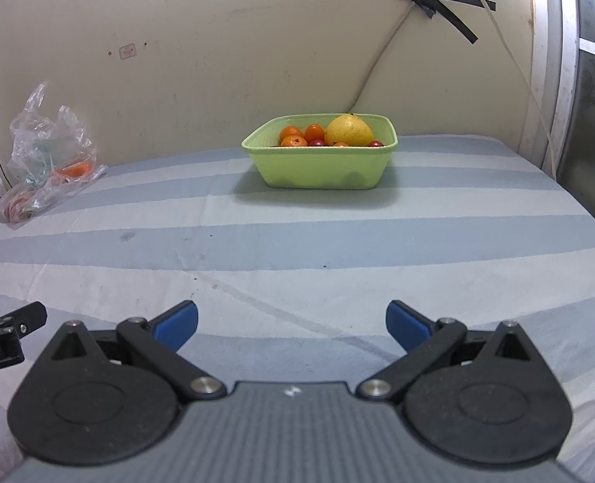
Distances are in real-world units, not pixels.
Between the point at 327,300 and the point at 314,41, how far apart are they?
40.4cm

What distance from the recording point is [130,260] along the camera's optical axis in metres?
0.258

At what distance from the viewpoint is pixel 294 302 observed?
206mm

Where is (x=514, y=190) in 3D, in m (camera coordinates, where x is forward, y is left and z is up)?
(0.298, -0.290, 0.065)

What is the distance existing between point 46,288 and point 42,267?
0.055 meters

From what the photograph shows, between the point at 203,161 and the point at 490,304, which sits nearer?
the point at 490,304

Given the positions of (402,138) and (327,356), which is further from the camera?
(402,138)

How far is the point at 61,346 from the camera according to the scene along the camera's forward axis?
6.1cm

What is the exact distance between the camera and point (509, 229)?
0.240 metres

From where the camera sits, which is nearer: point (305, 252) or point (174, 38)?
point (305, 252)

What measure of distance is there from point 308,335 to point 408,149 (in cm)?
35.3

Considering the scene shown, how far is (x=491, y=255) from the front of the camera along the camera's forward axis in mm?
218

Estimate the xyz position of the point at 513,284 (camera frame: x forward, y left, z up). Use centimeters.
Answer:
(19.0, -18.1, -3.7)

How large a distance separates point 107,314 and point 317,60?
45.6cm

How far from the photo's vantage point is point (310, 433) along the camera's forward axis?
44 millimetres

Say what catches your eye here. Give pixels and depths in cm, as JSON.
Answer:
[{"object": "big yellow fruit", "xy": [349, 130], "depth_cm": 34.9}, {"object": "light green bowl", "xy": [320, 168], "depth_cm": 30.2}]

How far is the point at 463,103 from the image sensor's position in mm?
433

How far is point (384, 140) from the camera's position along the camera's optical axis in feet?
1.192
